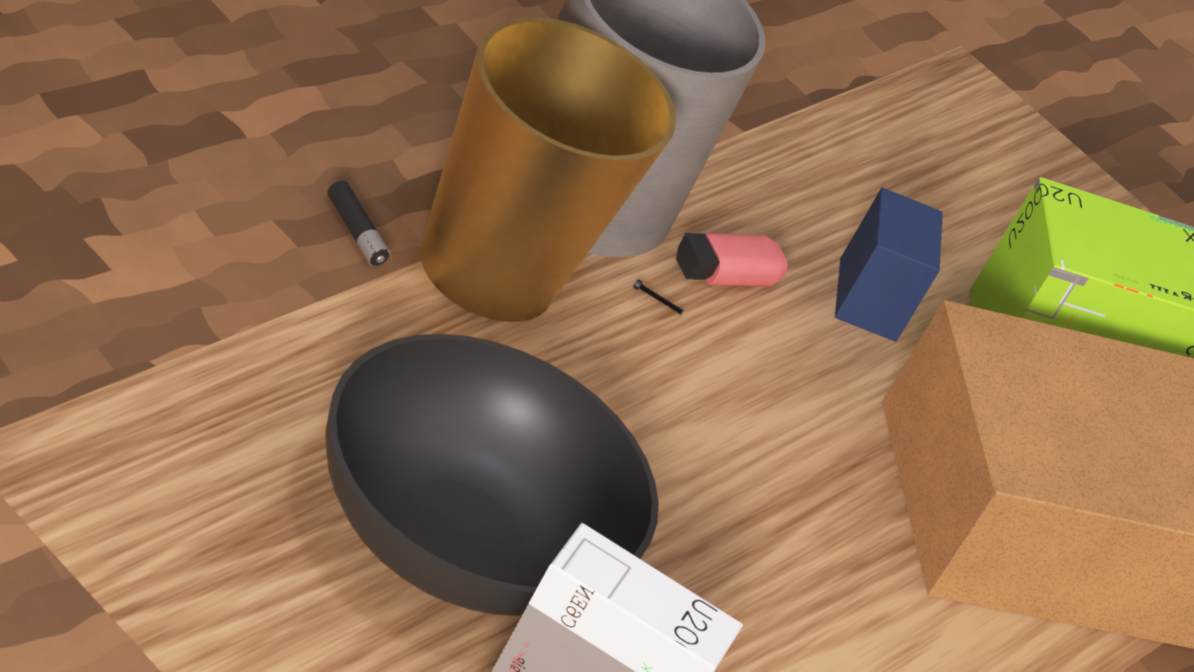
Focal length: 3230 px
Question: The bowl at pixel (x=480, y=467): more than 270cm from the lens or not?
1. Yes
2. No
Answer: 2

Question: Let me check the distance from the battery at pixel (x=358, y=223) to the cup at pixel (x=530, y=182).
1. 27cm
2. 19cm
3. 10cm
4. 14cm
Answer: 3

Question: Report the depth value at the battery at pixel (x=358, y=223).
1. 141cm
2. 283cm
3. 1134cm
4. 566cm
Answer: 1

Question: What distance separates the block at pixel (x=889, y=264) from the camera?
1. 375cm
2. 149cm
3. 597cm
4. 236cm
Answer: 2

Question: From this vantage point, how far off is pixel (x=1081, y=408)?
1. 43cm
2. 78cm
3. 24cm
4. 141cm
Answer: 4

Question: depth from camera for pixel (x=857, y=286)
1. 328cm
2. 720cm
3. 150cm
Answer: 3

